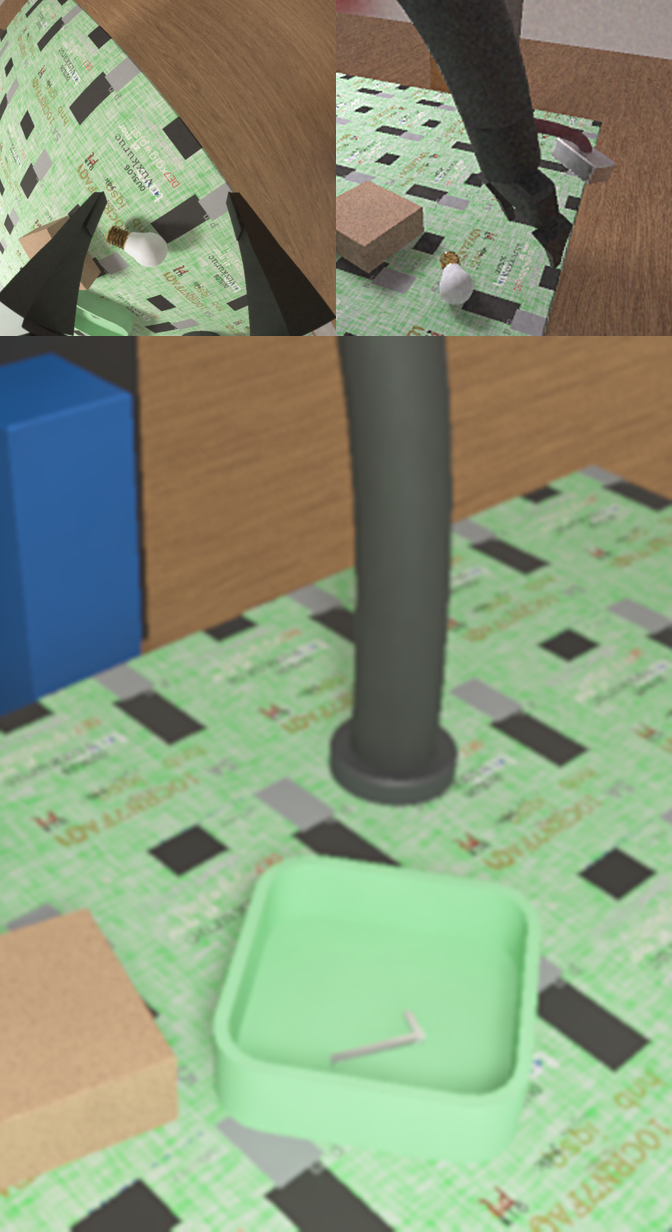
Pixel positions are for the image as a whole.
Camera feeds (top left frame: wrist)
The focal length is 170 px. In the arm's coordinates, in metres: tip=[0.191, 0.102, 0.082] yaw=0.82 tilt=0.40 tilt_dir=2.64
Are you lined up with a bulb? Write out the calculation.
Bulb: at (139, 245)
Going straight down, the gripper lands at: (178, 174)
Offset right in the picture ≈ -0.040 m
Offset up in the picture ≈ -0.074 m
Picture right, in the arm's axes = (cos(yaw), sin(yaw)) = (cos(0.82), sin(0.82)) = (0.682, 0.731)
Picture up, in the arm's axes = (-sin(yaw), cos(yaw)) = (-0.731, 0.682)
Move = offset right · picture right + offset up · picture up = -0.040 · (0.682, 0.731) + (-0.074) · (-0.731, 0.682) = (0.027, -0.080) m
Goal = tip + move = (0.191, 0.102) + (0.027, -0.080) = (0.218, 0.022) m
Distance to move = √(0.027² + (-0.080)²) = 0.084 m
Lined up (within 0.02 m)? 0.084 ≥ 0.02, so no
